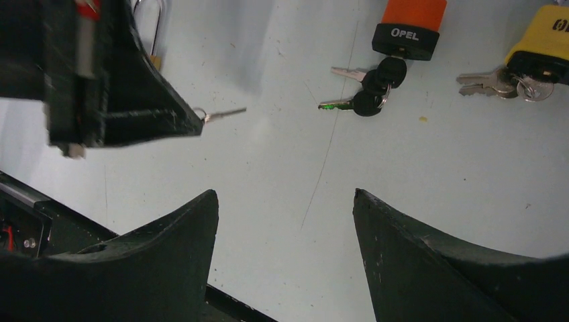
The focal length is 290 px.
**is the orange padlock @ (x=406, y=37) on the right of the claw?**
yep

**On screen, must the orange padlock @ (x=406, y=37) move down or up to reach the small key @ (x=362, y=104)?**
down

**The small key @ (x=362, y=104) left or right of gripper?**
right

